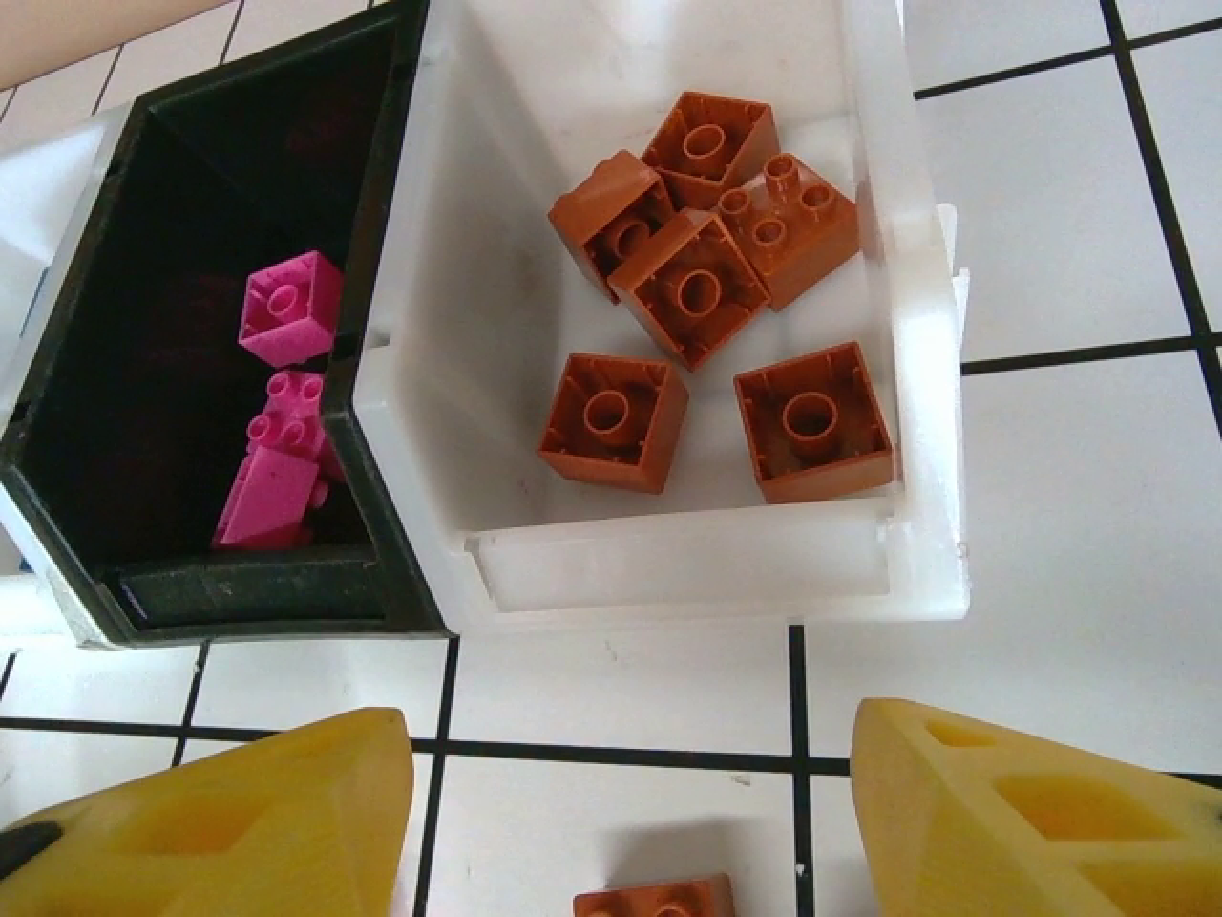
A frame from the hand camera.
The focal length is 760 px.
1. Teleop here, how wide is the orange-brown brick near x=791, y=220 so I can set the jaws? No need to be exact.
1 in.
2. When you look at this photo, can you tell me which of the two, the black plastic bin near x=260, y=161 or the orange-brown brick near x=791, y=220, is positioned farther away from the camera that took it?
The black plastic bin.
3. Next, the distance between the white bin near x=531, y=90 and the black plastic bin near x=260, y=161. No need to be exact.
4 in.
